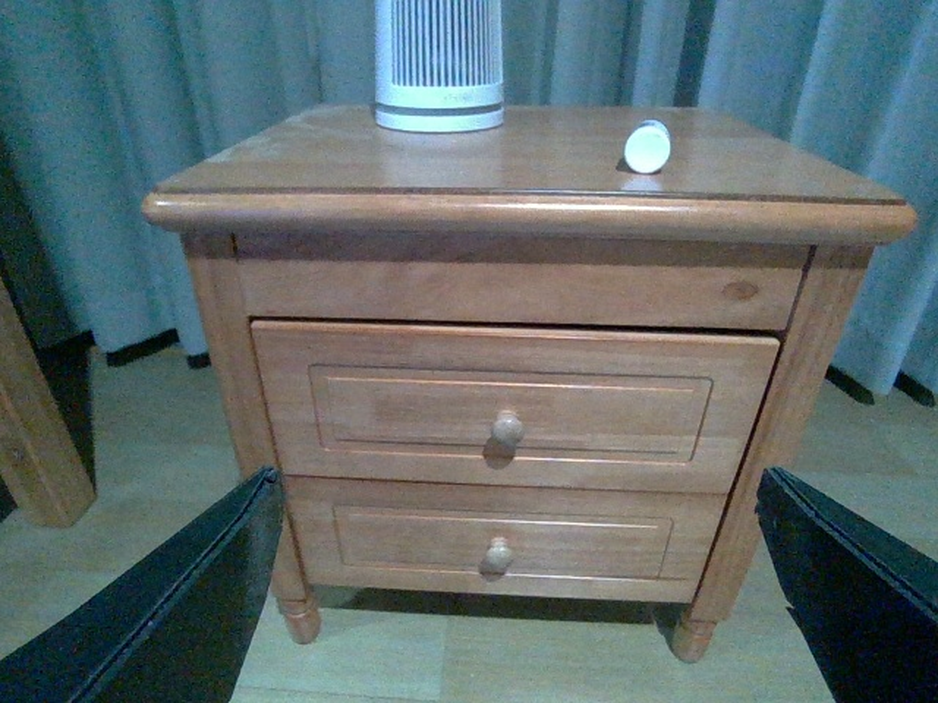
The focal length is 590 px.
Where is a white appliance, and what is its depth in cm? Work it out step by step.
Location: (437, 47)
Edge pixels: (377, 65), (501, 65)
Span in pixels = 501 - 377 = 124 px
Physical span ≈ 11.7 cm
Depth = focal length × physical span / span in pixels = 590 × 11.7 / 124 = 55.7 cm
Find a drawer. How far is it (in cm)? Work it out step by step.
Location: (623, 410)
Edge pixels: (266, 399), (755, 415)
Span in pixels = √((755 - 266)² + (415 - 399)²) = 489 px
Physical span ≈ 37.4 cm
Depth = focal length × physical span / span in pixels = 590 × 37.4 / 489 = 45.1 cm
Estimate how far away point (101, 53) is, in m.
0.904
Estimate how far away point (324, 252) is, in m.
0.386
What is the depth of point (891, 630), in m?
0.073
